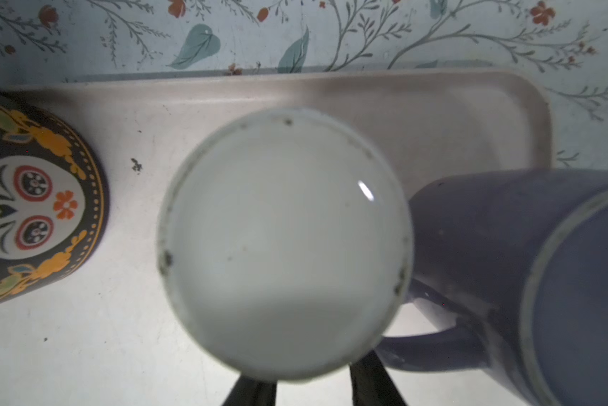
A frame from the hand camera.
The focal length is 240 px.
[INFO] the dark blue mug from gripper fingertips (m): 0.078
